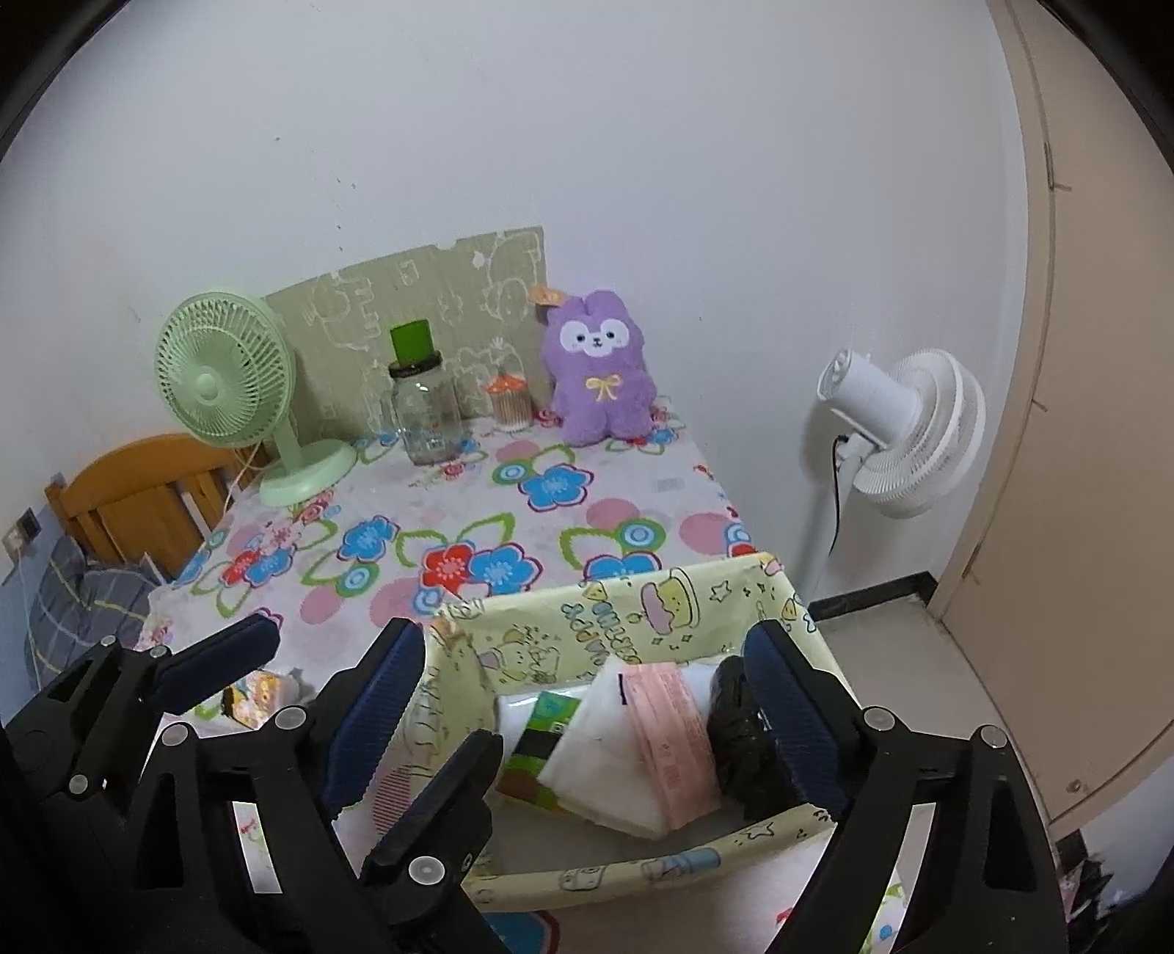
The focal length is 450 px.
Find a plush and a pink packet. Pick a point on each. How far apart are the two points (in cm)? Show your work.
Plush: pixel (593, 346), depth ≈ 56.0 cm
Pink packet: pixel (674, 743), depth ≈ 20.7 cm
Offset across the image ≈ 32.8 cm
Depth offset = 56.0 − 20.7 = 35.3 cm
Total distance = √(offset across the image² + depth offset²) = √(32.8² + 35.3²) = 48.2 cm
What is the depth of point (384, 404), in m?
0.679
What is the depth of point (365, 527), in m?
0.483
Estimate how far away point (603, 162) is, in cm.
50.4
